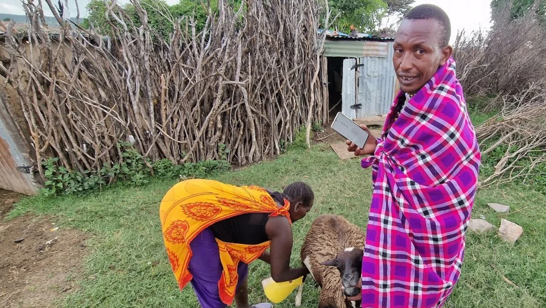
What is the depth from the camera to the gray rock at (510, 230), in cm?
310.2
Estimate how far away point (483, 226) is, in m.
3.252
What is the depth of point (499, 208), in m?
3.666
